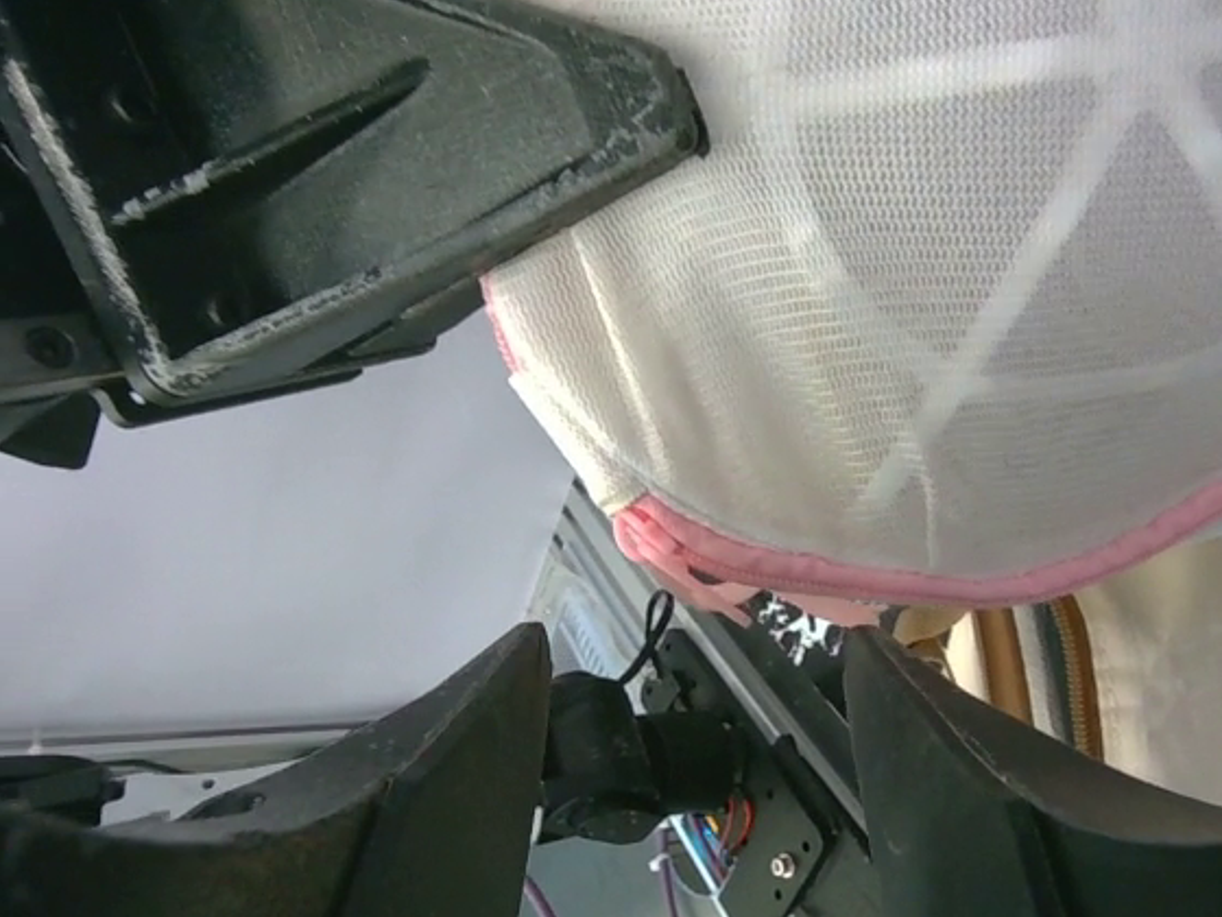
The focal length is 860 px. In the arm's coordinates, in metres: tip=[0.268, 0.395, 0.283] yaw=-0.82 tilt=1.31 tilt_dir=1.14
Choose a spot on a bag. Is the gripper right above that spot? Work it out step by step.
Bag: pixel (1011, 298)
Going straight down, the gripper lands at: (1050, 661)
Error right in the picture ≈ 0.067 m (measured parallel to the ground, though from here the point appears left of the landing spot)
Error up in the picture ≈ 0.036 m
Picture right, in the arm's axes = (cos(yaw), sin(yaw)) = (cos(-0.82), sin(-0.82)) = (0.682, -0.731)
Picture up, in the arm's axes = (-sin(yaw), cos(yaw)) = (0.731, 0.682)
Move = error right * picture right + error up * picture up = 0.067 * (0.682, -0.731) + 0.036 * (0.731, 0.682) = (0.072, -0.024) m
Goal = tip + move = (0.268, 0.395) + (0.072, -0.024) = (0.340, 0.371) m
Length of the move = sqrt(0.072^2 + (-0.024)^2) = 0.076 m
Lined up (within 0.02 m)? 0.076 >= 0.02, so no
